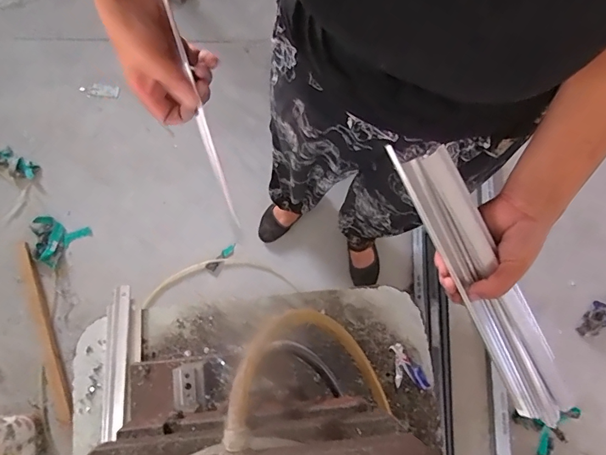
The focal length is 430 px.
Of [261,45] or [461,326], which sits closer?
[461,326]

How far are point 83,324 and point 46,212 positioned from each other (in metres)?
0.390

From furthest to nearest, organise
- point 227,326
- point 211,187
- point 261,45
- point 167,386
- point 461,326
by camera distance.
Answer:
point 261,45 > point 211,187 > point 461,326 > point 227,326 > point 167,386

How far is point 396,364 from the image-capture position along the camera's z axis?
516 mm

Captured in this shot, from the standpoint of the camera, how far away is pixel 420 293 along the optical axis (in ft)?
4.429

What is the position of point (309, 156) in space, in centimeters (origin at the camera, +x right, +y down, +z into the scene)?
(1.0, -11.2, 68.1)

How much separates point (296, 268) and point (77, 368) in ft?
2.869

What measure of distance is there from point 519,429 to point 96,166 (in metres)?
1.623

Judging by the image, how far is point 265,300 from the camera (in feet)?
1.717

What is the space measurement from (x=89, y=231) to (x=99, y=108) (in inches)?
17.12

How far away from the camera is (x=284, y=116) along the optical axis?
65.3 cm

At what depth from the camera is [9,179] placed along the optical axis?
1.443 meters

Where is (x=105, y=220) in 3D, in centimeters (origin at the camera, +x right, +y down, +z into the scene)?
(-66.9, -2.4, 143.8)

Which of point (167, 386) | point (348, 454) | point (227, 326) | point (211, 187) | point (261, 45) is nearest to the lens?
point (348, 454)

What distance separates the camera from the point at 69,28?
1557mm

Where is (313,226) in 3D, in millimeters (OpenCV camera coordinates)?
(32, -4, 1374)

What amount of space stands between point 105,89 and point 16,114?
0.325 meters

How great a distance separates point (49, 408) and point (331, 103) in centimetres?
131.9

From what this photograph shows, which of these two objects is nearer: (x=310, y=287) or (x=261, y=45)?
(x=310, y=287)

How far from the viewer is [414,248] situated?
1.385 metres

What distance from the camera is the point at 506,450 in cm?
131.0

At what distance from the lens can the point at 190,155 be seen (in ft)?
5.049

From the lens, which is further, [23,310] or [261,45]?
[261,45]
